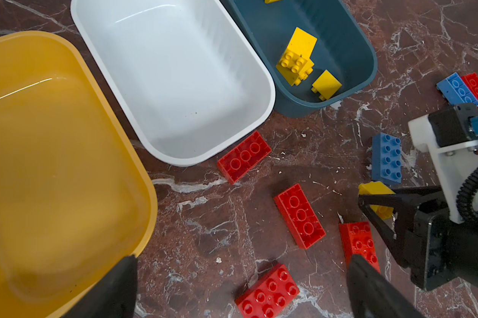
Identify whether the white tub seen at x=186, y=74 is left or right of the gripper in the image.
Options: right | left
left
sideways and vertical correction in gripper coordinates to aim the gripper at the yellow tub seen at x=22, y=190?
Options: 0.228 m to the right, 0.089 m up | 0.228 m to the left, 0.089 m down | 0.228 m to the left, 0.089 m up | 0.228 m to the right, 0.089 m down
0.228 m to the left, 0.089 m down
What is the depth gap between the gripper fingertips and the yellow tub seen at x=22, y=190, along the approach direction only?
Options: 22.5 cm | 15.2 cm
15.2 cm
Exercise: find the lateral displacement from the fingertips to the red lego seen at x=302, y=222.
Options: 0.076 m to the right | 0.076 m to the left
0.076 m to the right
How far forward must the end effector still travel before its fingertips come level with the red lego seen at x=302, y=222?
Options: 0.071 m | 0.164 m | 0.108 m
0.164 m
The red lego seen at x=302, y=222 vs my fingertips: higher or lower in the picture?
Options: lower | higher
higher
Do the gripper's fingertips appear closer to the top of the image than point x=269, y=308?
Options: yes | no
yes
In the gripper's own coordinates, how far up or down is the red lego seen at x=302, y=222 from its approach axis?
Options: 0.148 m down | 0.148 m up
0.148 m down
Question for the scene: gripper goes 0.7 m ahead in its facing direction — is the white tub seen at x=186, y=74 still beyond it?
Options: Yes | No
No
